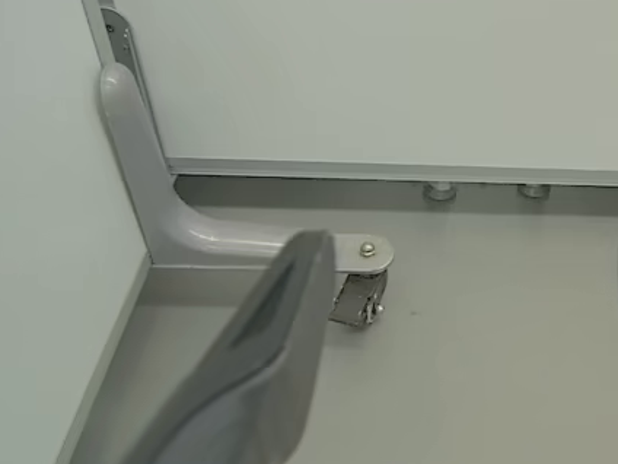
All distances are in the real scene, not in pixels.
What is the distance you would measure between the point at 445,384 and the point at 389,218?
22.5 cm

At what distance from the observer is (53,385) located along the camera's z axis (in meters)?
0.50

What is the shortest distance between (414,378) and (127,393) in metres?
0.24

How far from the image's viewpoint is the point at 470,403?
0.60 metres

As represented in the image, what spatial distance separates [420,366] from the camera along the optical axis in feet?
2.08

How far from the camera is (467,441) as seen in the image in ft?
1.89

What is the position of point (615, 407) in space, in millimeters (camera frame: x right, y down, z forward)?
(265, 154, 583)

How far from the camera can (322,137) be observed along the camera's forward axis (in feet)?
2.33

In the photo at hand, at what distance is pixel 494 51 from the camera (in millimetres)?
621

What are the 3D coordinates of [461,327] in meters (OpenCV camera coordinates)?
(0.145, 0.090, 0.663)

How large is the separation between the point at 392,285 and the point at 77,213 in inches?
12.15

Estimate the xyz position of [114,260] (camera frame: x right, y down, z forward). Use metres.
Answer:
(-0.142, 0.021, 0.582)

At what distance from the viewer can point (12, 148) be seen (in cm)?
44.3

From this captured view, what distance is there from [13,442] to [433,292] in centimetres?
38.6

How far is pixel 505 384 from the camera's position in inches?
24.08

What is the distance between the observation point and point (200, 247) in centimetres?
63.3

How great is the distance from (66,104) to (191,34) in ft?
0.59

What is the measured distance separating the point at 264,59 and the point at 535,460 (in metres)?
0.42
